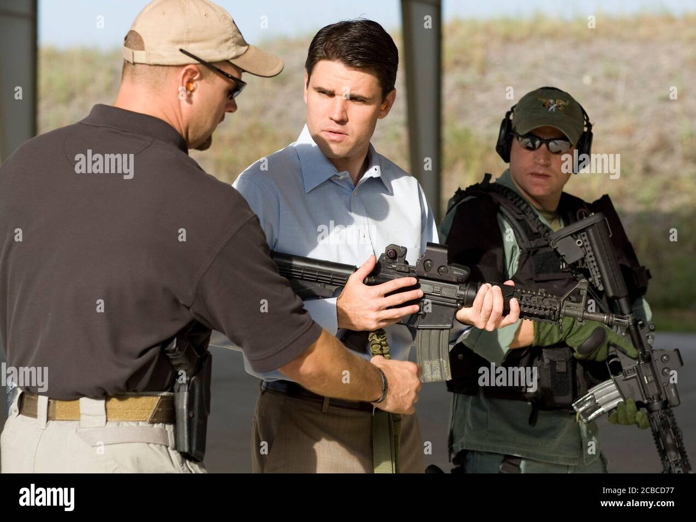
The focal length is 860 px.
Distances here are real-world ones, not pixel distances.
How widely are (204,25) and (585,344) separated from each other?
1725 mm

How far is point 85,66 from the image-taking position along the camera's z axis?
577 inches

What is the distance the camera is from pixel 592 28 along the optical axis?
14014 mm

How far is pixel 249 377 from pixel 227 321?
6.18 meters

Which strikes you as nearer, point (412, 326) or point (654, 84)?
point (412, 326)

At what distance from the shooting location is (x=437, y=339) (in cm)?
257

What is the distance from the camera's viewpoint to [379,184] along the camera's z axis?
2762 mm

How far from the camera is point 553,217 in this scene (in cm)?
331

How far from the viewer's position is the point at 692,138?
12.9 metres

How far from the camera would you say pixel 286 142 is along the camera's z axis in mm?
13889

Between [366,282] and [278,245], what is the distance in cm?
28

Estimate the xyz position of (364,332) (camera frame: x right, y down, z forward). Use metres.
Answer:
(0.05, 0.21, 2.49)

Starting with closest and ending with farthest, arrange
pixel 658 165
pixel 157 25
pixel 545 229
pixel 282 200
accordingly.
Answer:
pixel 157 25
pixel 282 200
pixel 545 229
pixel 658 165

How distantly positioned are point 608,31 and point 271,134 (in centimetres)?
566

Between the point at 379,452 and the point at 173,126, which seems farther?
the point at 379,452

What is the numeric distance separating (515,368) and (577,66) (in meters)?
11.8

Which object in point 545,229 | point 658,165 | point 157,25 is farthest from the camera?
point 658,165

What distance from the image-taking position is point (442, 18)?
8892 mm

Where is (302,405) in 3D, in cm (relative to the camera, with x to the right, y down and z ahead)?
(-14, 43, 253)

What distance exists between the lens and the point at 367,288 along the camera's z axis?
7.87 feet

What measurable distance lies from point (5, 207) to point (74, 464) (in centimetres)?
60

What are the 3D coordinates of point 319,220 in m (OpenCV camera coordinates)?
(-0.09, -0.12, 2.59)
